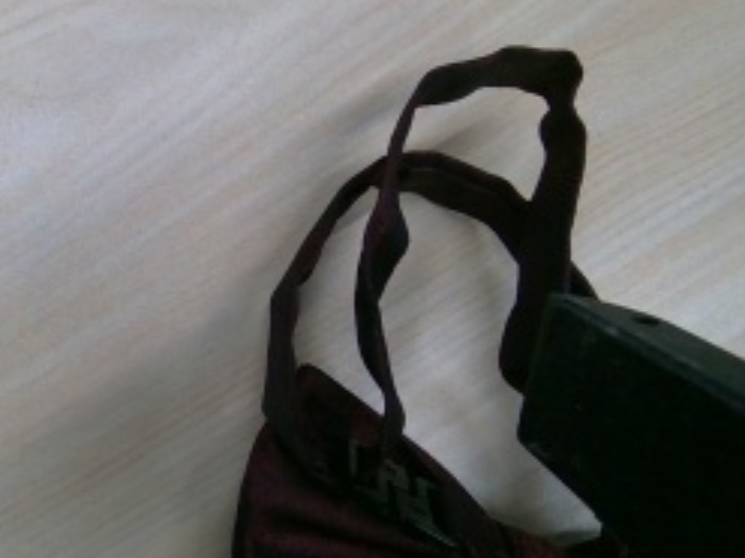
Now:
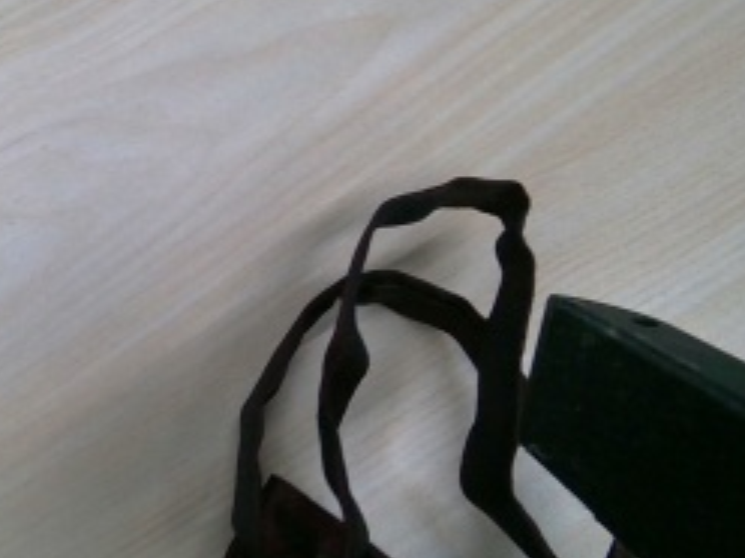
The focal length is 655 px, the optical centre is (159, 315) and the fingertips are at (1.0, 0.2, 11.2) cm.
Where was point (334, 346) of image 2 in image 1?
[374, 222]
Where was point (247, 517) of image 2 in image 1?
[281, 398]
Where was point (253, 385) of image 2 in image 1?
[286, 269]
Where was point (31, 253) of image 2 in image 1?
[52, 136]
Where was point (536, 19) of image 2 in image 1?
out of view
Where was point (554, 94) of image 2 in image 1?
out of view
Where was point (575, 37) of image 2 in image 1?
out of view
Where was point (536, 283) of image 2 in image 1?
[584, 164]
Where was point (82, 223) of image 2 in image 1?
[105, 105]
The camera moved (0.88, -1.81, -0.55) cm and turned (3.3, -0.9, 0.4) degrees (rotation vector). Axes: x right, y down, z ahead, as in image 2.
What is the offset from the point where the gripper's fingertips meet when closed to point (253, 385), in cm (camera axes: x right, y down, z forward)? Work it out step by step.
Same point in image 1: (286, 269)
Lens distortion: small
Corrected for the turn = (286, 269) rotated by (-3.3, 0.9, -0.4) degrees = (296, 306)
Parallax in y = 306 − 385 = -79 px
Pixels from centre = 306 − 315 = -9 px
Depth = (focal length × move down − pixels from centre × move ahead) / parallax = (655 × (-1.81) − (-9) × (-0.55)) / (-79) = (-1185.55 − 4.95) / (-79) = -1190.5 / (-79) = 15.1 cm
Right of the camera = (x − centre x) × depth / focal length = (253 − 159) × 15.1 / 655 = 2.2 cm
Down from the camera = (y − centre y) × depth / focal length = (385 − 315) × 15.1 / 655 = 1.6 cm
From the fingertips = (right, down, depth) − fingertips = (2.2, 1.6, 15.1) − (1.0, 0.2, 11.2) = (1.2, 1.4, 3.9) cm
Between the fingers? no
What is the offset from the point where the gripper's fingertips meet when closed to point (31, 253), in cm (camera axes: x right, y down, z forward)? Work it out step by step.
Same point in image 1: (52, 136)
Lens distortion: small
Corrected for the turn = (52, 136) rotated by (-3.3, 0.9, -0.4) degrees = (63, 177)
Parallax in y = 177 − 253 = -76 px
Pixels from centre = 177 − 315 = -138 px
Depth = (focal length × move down − pixels from centre × move ahead) / parallax = (655 × (-1.81) − (-138) × (-0.55)) / (-76) = (-1185.55 − 75.9) / (-76) = -1261.45 / (-76) = 16.6 cm
Right of the camera = (x − centre x) × depth / focal length = (31 − 159) × 16.6 / 655 = -3.2 cm
Down from the camera = (y − centre y) × depth / focal length = (253 − 315) × 16.6 / 655 = -1.6 cm
From the fingertips = (right, down, depth) − fingertips = (-3.2, -1.6, 16.6) − (1.0, 0.2, 11.2) = (-4.2, -1.8, 5.4) cm
Between the fingers? no
